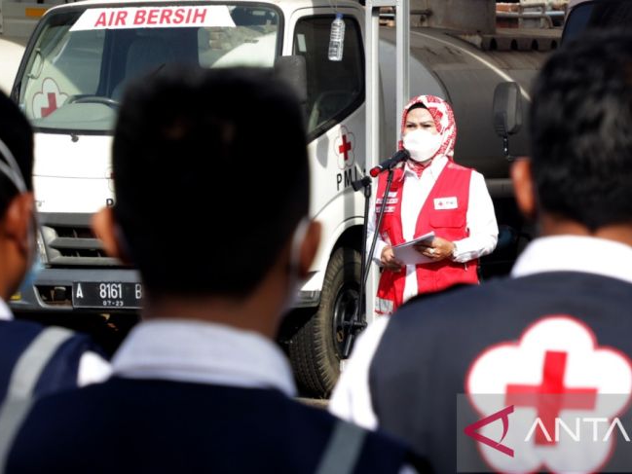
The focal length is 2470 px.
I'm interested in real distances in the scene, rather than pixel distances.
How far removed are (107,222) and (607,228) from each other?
28.1 inches

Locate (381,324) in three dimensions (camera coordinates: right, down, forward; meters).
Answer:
(0.10, 0.13, 3.66)

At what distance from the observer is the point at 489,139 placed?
20.3m

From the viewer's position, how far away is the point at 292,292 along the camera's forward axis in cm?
314

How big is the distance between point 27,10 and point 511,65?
5.07 metres

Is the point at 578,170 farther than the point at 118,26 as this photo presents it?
No

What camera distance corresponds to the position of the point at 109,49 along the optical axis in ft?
52.6

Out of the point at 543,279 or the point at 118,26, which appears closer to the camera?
the point at 543,279

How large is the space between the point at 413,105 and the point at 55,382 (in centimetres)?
922

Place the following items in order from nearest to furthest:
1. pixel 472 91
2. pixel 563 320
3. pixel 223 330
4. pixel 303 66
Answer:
pixel 223 330
pixel 563 320
pixel 303 66
pixel 472 91

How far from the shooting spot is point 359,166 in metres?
15.8

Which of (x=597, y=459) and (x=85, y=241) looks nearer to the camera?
(x=597, y=459)

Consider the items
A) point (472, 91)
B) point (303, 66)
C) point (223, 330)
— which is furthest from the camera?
point (472, 91)

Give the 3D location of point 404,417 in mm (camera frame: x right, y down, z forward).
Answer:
(127, 259, 3551)

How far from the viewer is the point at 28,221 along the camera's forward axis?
162 inches

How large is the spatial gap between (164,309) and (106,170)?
1201 cm

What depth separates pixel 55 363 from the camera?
3.68 meters

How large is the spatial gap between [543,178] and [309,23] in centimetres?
1238

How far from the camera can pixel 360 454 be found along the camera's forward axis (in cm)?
276

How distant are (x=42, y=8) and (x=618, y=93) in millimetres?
16797

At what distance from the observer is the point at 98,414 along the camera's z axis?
2.82m

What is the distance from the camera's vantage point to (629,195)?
347 centimetres

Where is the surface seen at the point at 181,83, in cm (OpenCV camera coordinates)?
(-16, -19, 298)
